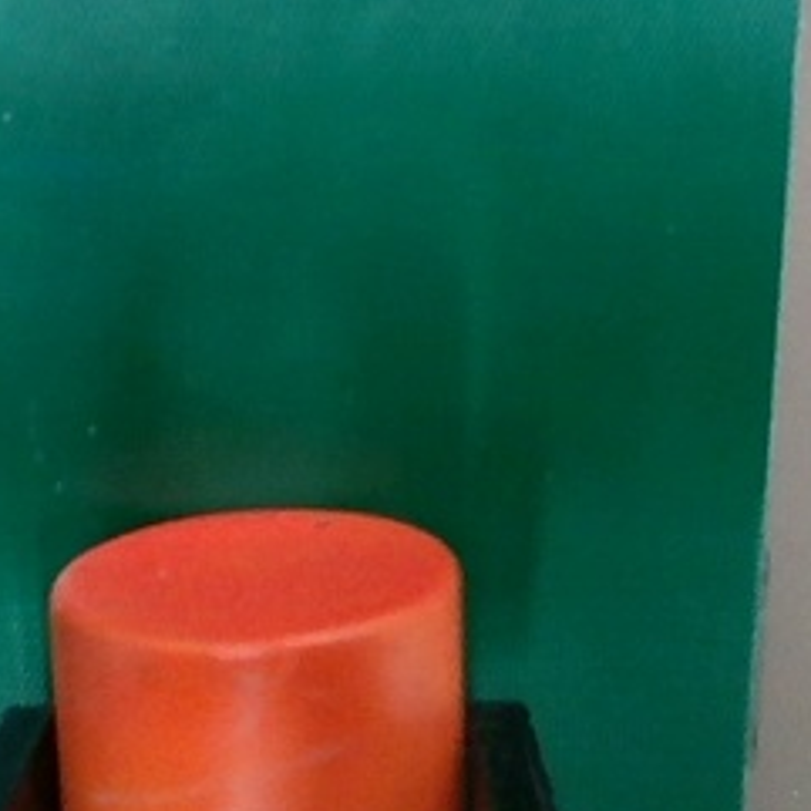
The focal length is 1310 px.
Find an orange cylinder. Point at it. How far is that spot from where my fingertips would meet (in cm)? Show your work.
Where the fingertips would meet: at (268, 773), depth: about 16.4 cm
Orange cylinder: at (260, 684), depth: about 12.4 cm
Ahead = object depth - fingertip depth = 12.4 - 16.4 = -4.0 cm
Right of the fingertips: about 0.2 cm
Down from the fingertips: about -2.4 cm
Total distance = sqrt(ahead^2 + right^2 + down^2) = sqrt((-4.0)^2 + 0.2^2 + (-2.4)^2) = 4.7 cm
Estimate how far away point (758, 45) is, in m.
0.162
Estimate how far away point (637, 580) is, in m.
0.170
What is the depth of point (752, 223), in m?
0.164
